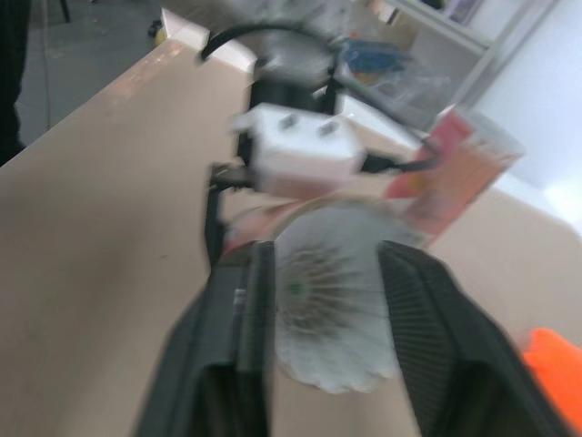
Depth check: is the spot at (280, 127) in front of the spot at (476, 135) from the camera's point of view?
Yes.
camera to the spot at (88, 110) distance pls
35.1 cm.
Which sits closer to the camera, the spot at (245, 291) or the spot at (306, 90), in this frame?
The spot at (245, 291).
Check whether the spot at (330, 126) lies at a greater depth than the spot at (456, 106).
No.
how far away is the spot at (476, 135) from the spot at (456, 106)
4.7 cm.
